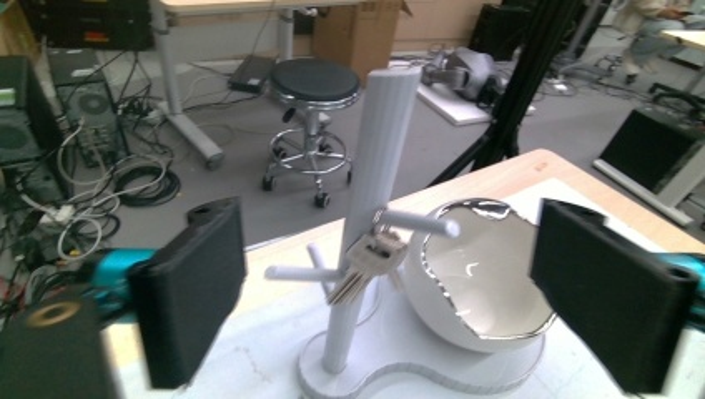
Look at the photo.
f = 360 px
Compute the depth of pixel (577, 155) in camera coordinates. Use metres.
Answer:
1.98 m
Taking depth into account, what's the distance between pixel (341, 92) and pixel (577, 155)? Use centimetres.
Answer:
153 cm
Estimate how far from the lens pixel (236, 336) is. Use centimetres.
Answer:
31 cm
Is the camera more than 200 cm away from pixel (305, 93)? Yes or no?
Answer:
no
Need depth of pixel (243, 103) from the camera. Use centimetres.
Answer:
188 cm
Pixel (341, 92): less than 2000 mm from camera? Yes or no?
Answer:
yes
